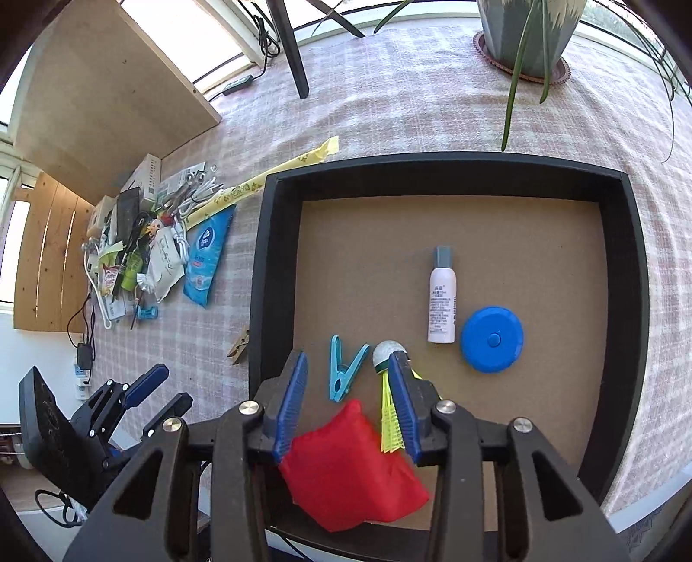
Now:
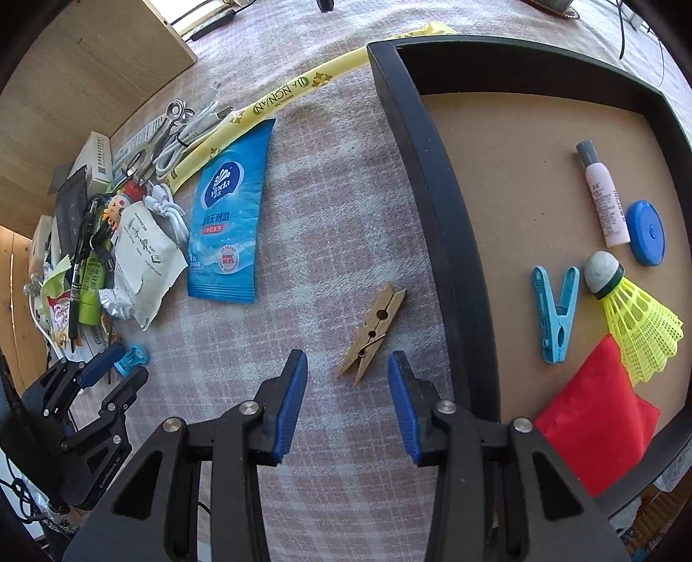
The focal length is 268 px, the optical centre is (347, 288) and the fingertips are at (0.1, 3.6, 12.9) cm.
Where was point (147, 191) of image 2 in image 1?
[173, 222]
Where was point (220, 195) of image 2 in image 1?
[203, 245]
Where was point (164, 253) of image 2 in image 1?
[174, 264]
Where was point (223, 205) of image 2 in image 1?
[203, 253]
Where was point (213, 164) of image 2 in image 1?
[204, 223]
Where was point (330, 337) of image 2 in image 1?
[232, 336]
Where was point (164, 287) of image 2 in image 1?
[172, 282]
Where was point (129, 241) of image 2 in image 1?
[158, 251]
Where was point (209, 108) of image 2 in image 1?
[210, 182]
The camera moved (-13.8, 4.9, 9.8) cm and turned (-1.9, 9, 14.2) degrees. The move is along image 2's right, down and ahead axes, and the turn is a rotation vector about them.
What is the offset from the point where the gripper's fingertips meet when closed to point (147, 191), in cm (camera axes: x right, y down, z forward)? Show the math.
Same point in image 1: (173, 222)
Lens distortion: too large to triangulate
Estimated depth ≈ 17.3 cm
Right of the camera ≈ -17.4 cm
Down from the camera ≈ -8.4 cm
Offset = (right, down, depth) − fingertips = (-17.4, -8.4, 17.3) − (0.1, 3.6, 12.9) = (-17.5, -12.0, 4.4) cm
If I closed now, would that point be between the fingertips? no
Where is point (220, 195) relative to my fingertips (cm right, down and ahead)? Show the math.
Same point in image 1: (203, 245)
Lens distortion: too large to triangulate
Estimated depth ≈ 14.9 cm
Right of the camera ≈ -8.0 cm
Down from the camera ≈ -5.9 cm
Offset = (right, down, depth) − fingertips = (-8.0, -5.9, 14.9) − (0.1, 3.6, 12.9) = (-8.1, -9.5, 2.0) cm
If I closed now, would that point be between the fingertips? no
